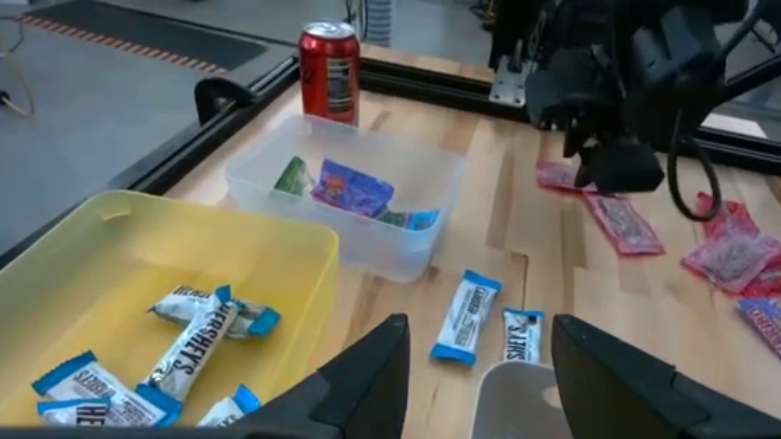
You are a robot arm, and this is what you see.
**Imagine someone sliding the purple-blue packet at pixel 349,189 over to the blue-purple packet at pixel 769,317. Right or left, in the image?**
Right

**If the gripper were moved 0.2 meters forward, would its fingertips stop short of the purple-blue packet at pixel 349,189?**
Yes

**If someone slid the purple-blue packet at pixel 349,189 over to the blue-purple packet at pixel 769,317, would it travel up or down in the frame?**
Down

